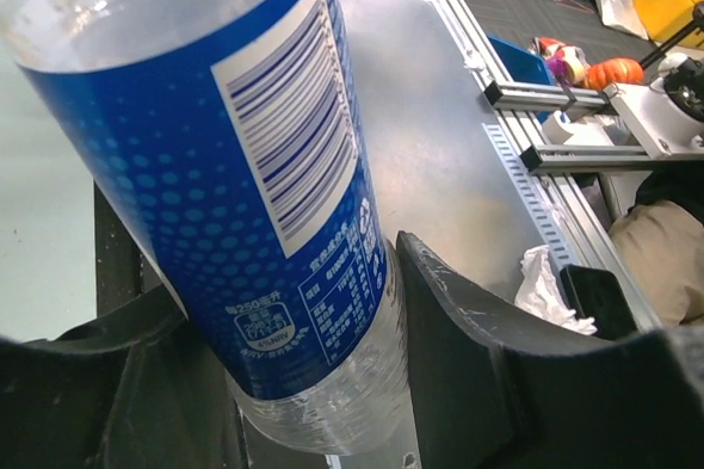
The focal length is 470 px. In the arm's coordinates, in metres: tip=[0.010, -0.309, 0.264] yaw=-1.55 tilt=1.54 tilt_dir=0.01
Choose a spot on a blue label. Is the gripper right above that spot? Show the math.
Blue label: at (222, 146)
Spot straight below the gripper: (206, 411)
Error right in the picture ≈ -0.039 m (measured in the arm's xy plane; from this camera angle, the point appears right of the landing spot)
Error up in the picture ≈ -0.034 m (measured in the arm's xy plane; from this camera angle, the point appears above the landing spot)
Picture right, in the arm's axes = (cos(yaw), sin(yaw)) = (cos(-1.55), sin(-1.55)) = (0.021, -1.000)
Picture up, in the arm's axes = (-sin(yaw), cos(yaw)) = (1.000, 0.021)
Move = error right × picture right + error up × picture up = -0.039 × (0.021, -1.000) + (-0.034) × (1.000, 0.021) = (-0.035, 0.038) m
Target = tip + move = (0.010, -0.309) + (-0.035, 0.038) = (-0.025, -0.271) m
Distance to move = √((-0.035)² + 0.038²) = 0.052 m
Lined up (within 0.02 m)? 0.052 ≥ 0.02, so no
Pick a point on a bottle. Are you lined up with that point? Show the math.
Bottle: at (172, 24)
Spot straight below the gripper: (206, 411)
Error right in the picture ≈ -0.048 m
Error up in the picture ≈ -0.029 m (measured in the arm's xy plane; from this camera angle, the point appears above the landing spot)
Picture right, in the arm's axes = (cos(yaw), sin(yaw)) = (cos(-1.55), sin(-1.55)) = (0.021, -1.000)
Picture up, in the arm's axes = (-sin(yaw), cos(yaw)) = (1.000, 0.021)
Move = error right × picture right + error up × picture up = -0.048 × (0.021, -1.000) + (-0.029) × (1.000, 0.021) = (-0.030, 0.047) m
Target = tip + move = (0.010, -0.309) + (-0.030, 0.047) = (-0.020, -0.262) m
Distance to move = √((-0.030)² + 0.047²) = 0.056 m
Lined up (within 0.02 m)? 0.056 ≥ 0.02, so no
